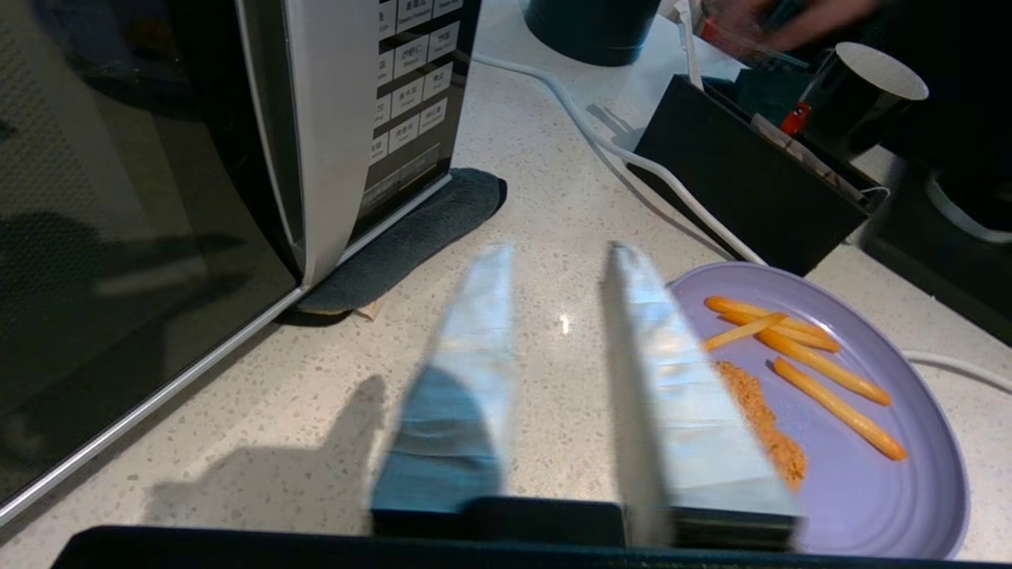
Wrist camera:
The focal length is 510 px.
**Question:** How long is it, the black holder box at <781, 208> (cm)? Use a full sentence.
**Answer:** The physical length of the black holder box at <781, 208> comes to roughly 16.4 centimeters.

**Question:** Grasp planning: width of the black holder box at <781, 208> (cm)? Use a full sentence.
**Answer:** From the image, the width of the black holder box at <781, 208> is estimated at 7.2 centimeters.

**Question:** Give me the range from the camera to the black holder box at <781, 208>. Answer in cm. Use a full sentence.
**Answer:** Relative to the camera, the black holder box at <781, 208> sits at a depth of 36.8 centimeters.

